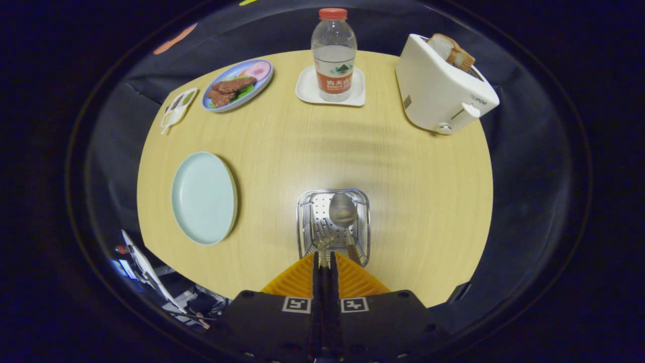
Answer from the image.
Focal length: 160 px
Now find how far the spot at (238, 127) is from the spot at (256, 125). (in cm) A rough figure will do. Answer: approx 5 centimetres
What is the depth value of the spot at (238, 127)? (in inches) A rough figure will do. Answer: It's 11 inches away.
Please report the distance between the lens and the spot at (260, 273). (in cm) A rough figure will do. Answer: Close to 25 centimetres.
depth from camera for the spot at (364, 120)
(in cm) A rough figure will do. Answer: It's 28 centimetres away.
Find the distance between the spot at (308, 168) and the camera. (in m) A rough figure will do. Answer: Somewhere near 0.27 metres.
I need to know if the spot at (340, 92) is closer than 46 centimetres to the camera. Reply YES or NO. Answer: YES
